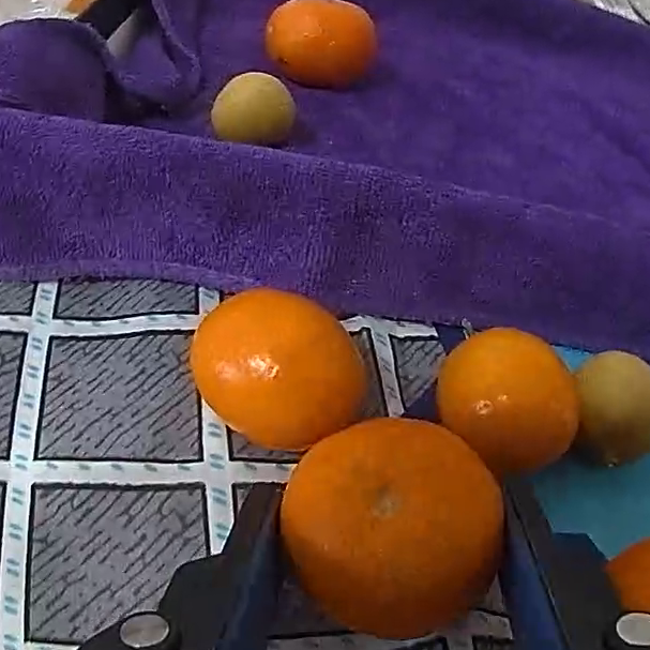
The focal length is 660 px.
<question>How wide is the mandarin, for grasping purposes (centimetres)?</question>
<answer>3.7</answer>
